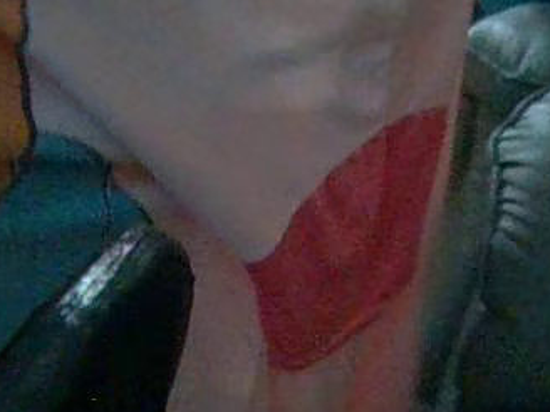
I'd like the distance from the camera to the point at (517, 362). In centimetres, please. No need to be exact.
It's about 41cm away.

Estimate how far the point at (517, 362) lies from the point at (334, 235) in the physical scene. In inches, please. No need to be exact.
That's roughly 6in.

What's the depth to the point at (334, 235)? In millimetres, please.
344mm, roughly.

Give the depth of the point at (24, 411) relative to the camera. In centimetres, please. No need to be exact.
6cm or so.

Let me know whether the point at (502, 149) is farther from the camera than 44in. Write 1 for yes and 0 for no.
0

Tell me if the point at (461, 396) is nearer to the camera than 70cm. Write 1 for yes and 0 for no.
1

